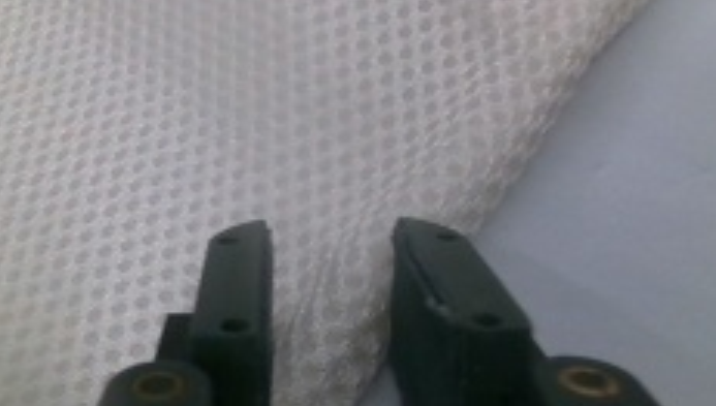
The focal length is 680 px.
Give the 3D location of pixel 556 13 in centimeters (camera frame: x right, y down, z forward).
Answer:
(3.8, -3.7, 14.0)

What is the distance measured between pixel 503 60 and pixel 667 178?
0.128 feet

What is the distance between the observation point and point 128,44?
160 mm

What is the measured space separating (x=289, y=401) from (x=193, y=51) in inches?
3.64

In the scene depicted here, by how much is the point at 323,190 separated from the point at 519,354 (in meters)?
0.06

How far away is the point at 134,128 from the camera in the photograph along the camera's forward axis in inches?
5.64

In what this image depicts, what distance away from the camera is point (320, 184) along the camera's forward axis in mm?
127

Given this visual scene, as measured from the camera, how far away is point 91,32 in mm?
162

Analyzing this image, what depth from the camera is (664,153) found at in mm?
141

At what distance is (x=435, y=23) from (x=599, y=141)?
0.04m

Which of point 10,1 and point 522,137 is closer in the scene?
point 522,137

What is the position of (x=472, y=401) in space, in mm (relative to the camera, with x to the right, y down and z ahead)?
(12, 21, 74)

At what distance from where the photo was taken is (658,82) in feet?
0.47

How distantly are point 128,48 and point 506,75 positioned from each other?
3.47 inches

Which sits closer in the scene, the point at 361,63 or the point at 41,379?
the point at 41,379

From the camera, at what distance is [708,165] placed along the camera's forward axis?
0.14 m

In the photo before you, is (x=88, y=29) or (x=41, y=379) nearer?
(x=41, y=379)

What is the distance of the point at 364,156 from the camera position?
0.423 feet

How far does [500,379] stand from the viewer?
0.241 ft

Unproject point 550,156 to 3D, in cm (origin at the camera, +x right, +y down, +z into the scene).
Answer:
(3.5, -0.8, 13.0)

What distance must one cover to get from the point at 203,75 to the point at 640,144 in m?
0.09
